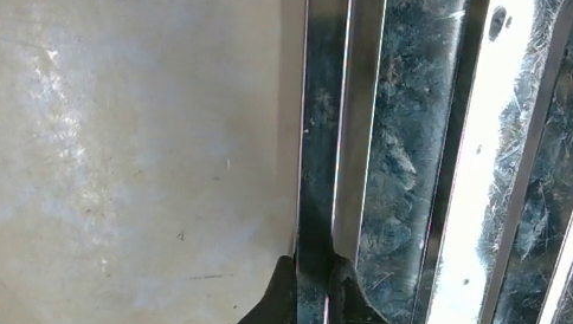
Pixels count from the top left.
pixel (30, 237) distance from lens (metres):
0.150
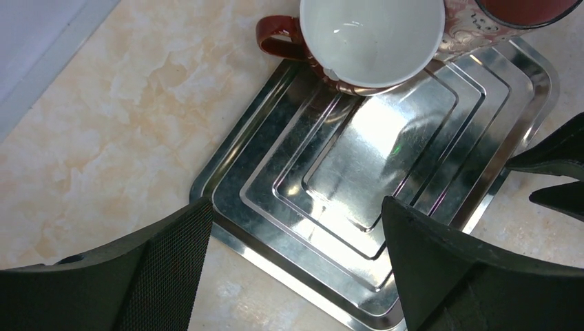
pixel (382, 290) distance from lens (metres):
0.308
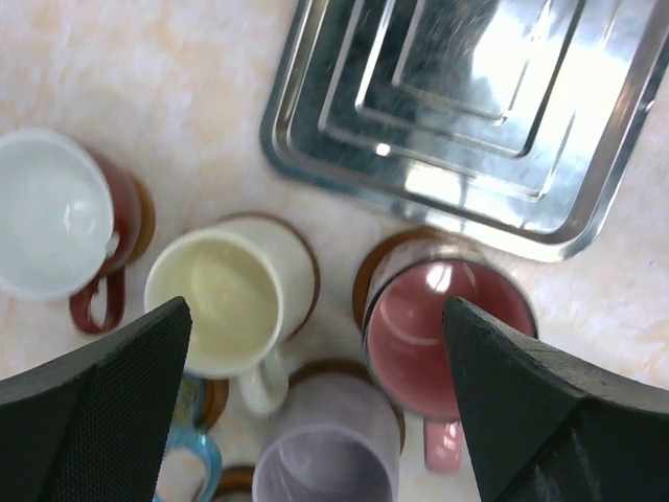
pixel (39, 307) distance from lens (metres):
0.390
